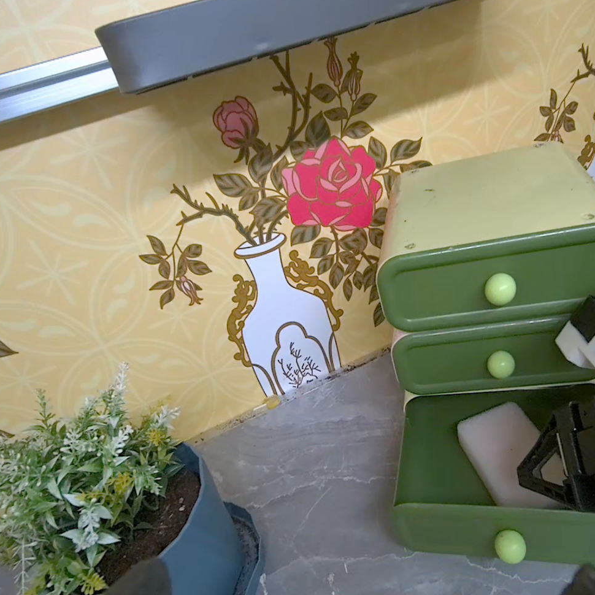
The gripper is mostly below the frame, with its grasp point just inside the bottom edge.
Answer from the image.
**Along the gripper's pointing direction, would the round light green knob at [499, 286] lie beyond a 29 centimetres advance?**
no

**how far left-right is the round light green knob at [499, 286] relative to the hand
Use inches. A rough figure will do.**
4 inches right

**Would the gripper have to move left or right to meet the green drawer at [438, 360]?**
right

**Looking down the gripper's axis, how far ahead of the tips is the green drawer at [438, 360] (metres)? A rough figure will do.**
roughly 0.23 metres

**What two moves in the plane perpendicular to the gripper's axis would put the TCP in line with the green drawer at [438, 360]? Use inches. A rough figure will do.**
3 inches right and 3 inches down

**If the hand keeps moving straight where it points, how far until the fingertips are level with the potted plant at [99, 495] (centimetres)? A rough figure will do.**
roughly 15 centimetres

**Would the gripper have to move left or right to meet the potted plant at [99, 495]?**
left

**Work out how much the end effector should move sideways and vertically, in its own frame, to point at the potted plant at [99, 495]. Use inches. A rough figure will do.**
7 inches left and 5 inches down

